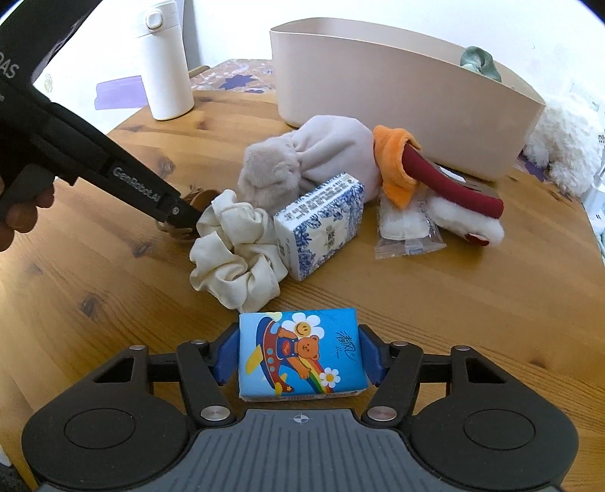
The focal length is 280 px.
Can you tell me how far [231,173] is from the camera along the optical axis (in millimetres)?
241

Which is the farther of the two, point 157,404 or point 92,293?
point 92,293

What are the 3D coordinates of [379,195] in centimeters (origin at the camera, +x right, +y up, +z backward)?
(6.5, 5.1, -21.0)

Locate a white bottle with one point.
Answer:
(166, 64)

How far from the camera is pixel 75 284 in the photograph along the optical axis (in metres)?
0.175

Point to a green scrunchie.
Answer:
(478, 61)

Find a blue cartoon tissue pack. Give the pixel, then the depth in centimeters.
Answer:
(301, 356), 11.3 centimeters

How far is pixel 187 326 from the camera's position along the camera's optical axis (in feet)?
0.536

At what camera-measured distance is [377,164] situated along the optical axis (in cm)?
19.4

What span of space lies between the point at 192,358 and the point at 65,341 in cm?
15.7

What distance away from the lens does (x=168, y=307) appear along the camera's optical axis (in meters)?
0.170

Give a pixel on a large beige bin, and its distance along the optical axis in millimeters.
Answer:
(397, 95), 205 millimeters

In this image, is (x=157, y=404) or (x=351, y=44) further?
(x=351, y=44)

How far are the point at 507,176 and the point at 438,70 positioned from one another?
0.176 metres

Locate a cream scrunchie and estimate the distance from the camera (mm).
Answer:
(236, 252), 171 mm

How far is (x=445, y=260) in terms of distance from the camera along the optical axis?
19.4cm

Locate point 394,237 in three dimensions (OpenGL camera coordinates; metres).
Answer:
(0.072, 0.017, -0.197)

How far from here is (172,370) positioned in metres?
0.081

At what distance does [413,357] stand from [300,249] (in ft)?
0.318

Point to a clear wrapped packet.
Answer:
[407,235]

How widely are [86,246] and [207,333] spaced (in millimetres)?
145

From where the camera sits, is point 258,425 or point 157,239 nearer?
point 258,425

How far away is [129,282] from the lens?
179mm
